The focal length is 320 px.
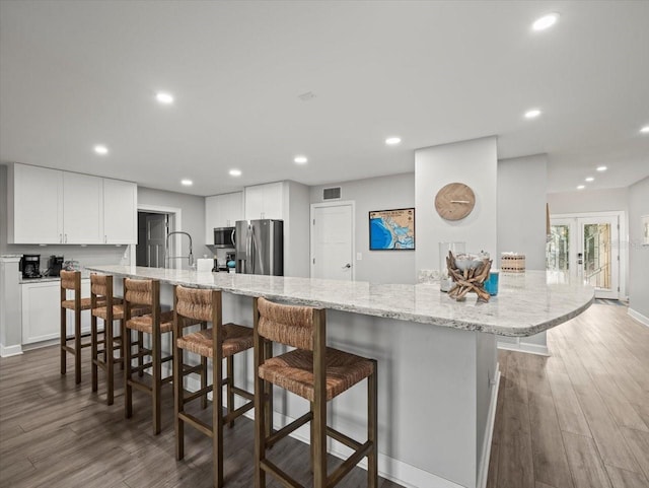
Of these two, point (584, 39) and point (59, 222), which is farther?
point (59, 222)

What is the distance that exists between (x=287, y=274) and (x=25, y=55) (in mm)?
4059

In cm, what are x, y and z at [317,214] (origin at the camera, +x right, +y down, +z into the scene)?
(-12, -53, 576)

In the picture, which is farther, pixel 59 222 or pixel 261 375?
pixel 59 222

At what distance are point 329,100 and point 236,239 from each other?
374 centimetres

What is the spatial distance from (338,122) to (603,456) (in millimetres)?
3000

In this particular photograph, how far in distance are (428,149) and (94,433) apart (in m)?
3.83

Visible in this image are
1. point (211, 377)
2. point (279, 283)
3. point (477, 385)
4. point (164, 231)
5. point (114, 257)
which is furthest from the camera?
point (164, 231)

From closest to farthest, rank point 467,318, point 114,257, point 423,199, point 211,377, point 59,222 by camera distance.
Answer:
point 467,318, point 211,377, point 423,199, point 59,222, point 114,257

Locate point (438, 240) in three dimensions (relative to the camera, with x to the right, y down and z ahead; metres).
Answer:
(1.26, -0.03, 3.52)

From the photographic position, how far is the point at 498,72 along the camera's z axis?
2.02 m

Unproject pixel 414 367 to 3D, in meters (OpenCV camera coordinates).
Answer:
(0.45, 0.62, 1.59)

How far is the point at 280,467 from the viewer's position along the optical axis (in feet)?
5.88

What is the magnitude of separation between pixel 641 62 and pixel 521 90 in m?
0.61

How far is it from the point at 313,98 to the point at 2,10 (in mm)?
1673

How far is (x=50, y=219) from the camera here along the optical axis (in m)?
4.30

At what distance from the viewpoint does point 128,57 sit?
1.83 meters

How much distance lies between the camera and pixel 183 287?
73.9 inches

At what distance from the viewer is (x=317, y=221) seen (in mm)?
5758

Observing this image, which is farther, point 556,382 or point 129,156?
point 129,156

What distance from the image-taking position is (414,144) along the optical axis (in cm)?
344

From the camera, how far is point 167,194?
6.06 metres

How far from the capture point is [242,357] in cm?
236
